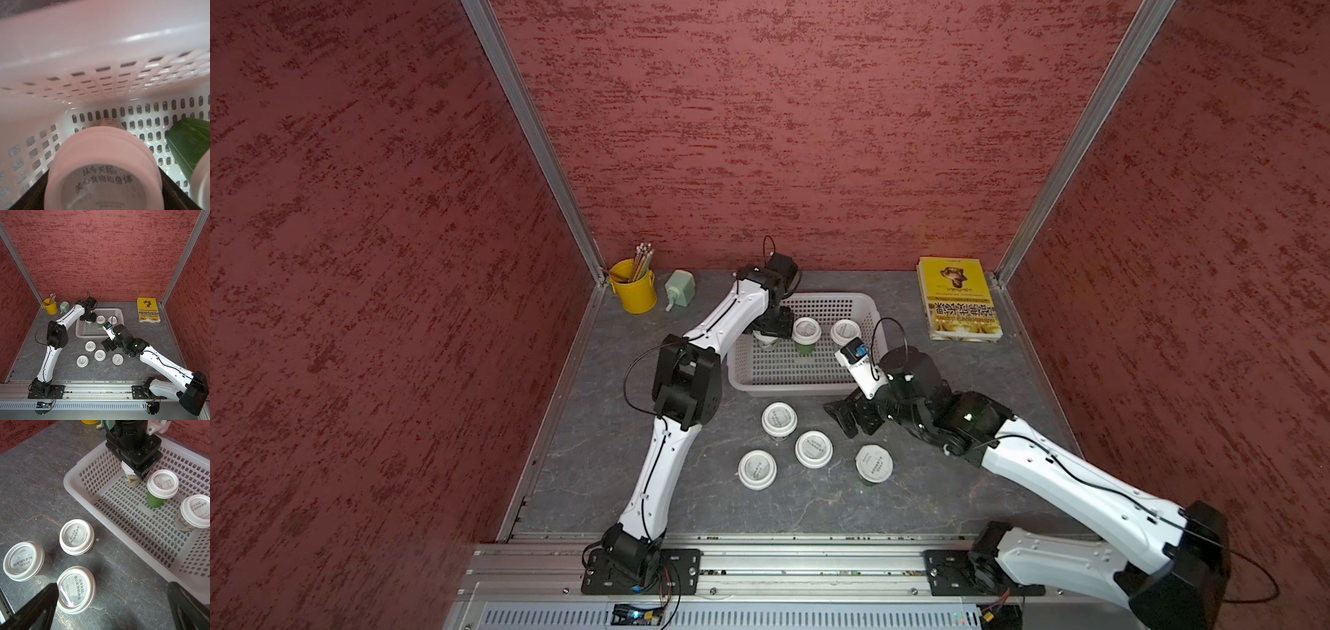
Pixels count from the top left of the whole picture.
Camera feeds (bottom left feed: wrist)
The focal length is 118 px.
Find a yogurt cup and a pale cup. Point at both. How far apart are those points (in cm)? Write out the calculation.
Yogurt cup: at (131, 480), depth ~ 33.8 cm
Pale cup: at (199, 511), depth ~ 25.8 cm
Difference in the image plane ~ 16.2 cm
Depth difference = 33.8 - 25.8 = 8.0 cm
Distance = sqrt(difference in the image plane**2 + depth difference**2) = sqrt(16.2**2 + 8.0**2) = 18.1 cm
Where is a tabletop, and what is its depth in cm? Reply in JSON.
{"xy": [18, 492], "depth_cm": 38.3}
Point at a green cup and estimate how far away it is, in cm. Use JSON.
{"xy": [162, 483], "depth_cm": 28.5}
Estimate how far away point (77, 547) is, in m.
0.226
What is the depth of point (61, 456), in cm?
44.3
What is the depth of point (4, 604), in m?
0.270
